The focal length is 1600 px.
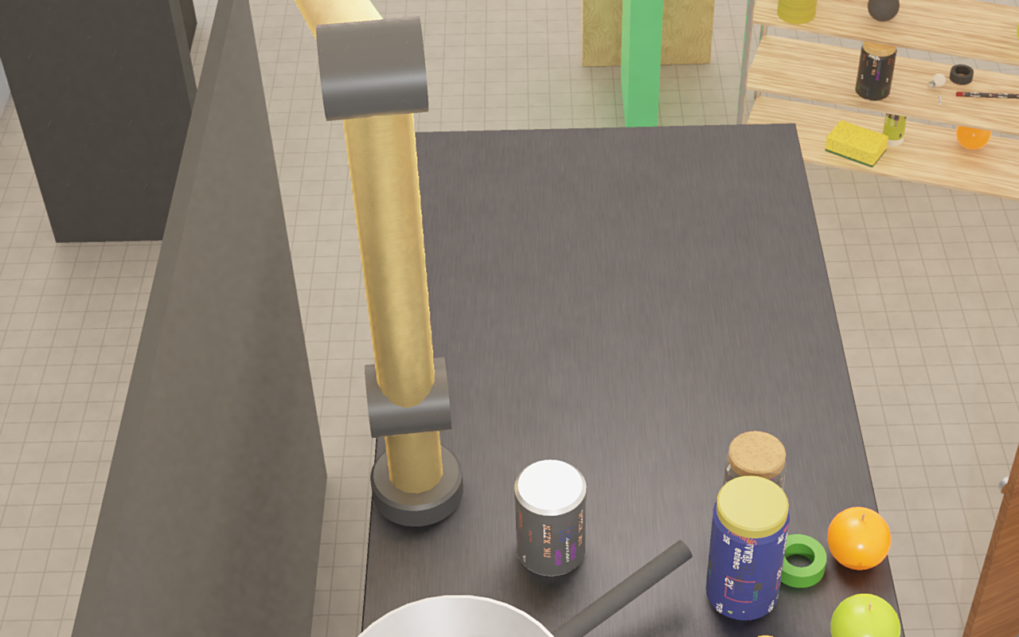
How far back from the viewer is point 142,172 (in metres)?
3.136

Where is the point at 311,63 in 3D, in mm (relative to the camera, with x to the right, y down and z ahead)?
(-456, -588, 3698)

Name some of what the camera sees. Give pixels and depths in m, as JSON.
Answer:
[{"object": "can", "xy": [550, 517], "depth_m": 1.631}]

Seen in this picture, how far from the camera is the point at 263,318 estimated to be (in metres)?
2.183

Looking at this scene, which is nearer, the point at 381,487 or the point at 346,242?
the point at 381,487

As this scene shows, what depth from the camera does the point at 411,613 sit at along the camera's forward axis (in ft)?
5.348

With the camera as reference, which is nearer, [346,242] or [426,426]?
[426,426]

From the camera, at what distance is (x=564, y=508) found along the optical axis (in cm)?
163.1

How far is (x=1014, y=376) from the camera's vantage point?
2.929m

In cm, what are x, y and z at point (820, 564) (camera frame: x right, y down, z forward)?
(32.6, 25.8, 168.3)

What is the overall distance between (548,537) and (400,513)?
18.1 centimetres

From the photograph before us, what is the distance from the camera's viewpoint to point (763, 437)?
5.393ft

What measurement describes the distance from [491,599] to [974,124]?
6.384 feet

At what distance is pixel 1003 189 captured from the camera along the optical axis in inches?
129.81

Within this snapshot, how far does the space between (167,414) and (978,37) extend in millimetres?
2076

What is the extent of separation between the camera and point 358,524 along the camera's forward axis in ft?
8.940

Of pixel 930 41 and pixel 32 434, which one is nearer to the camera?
pixel 32 434

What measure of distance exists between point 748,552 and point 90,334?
183.6 cm
